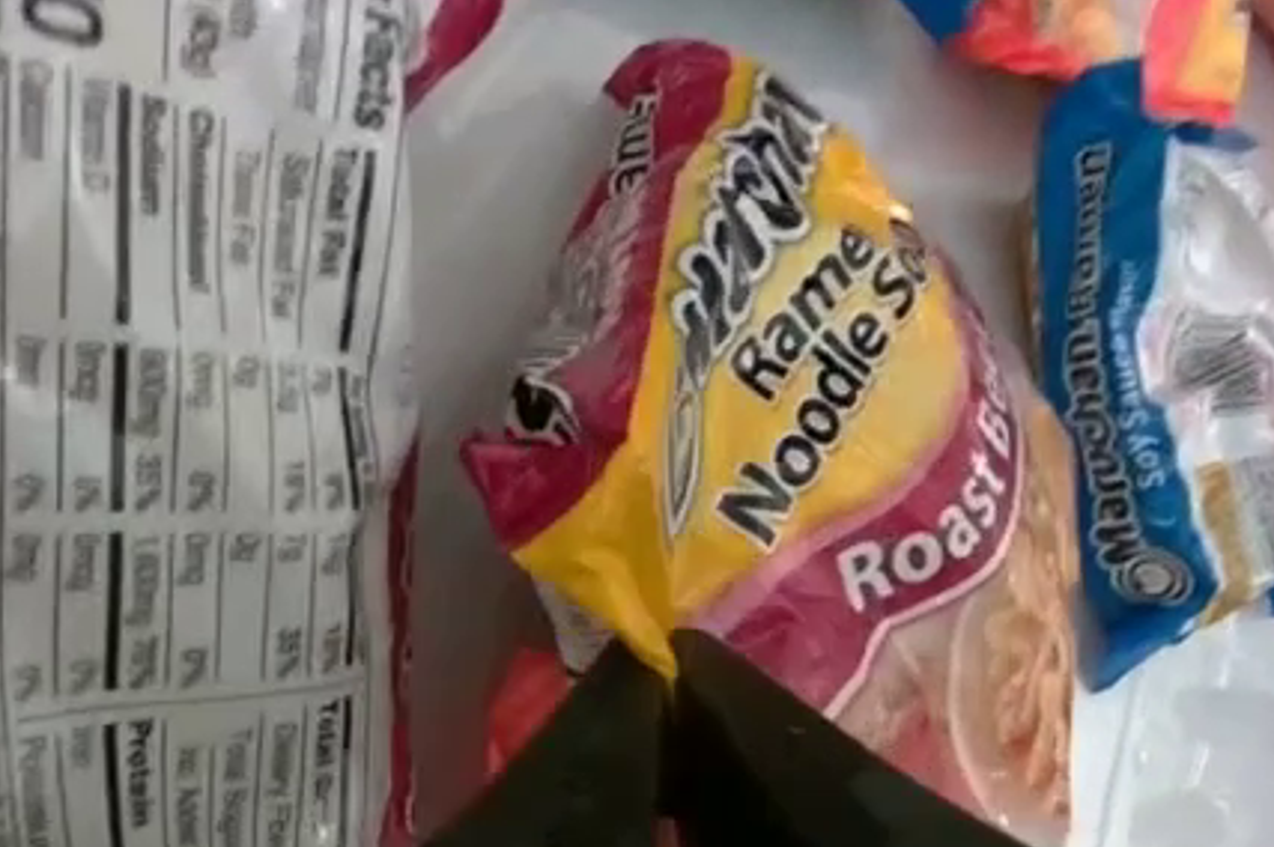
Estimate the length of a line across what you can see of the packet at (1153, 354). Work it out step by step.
Real span ≈ 12.2 cm
Opposite edges: (1064, 93), (1240, 610)
Apparent span = sqrt((1240 - 1064)^2 + (610 - 93)^2) = 546 px
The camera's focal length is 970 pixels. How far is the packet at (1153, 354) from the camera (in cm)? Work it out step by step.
Depth = focal length * real span / apparent span = 970 * 12.2 / 546 = 21.7 cm
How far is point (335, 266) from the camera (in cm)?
9.0
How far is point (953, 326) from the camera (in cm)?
13.4
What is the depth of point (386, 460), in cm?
9.6
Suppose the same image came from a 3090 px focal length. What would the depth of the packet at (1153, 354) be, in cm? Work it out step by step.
Depth = focal length * real span / apparent span = 3090 * 12.2 / 546 = 69.0 cm
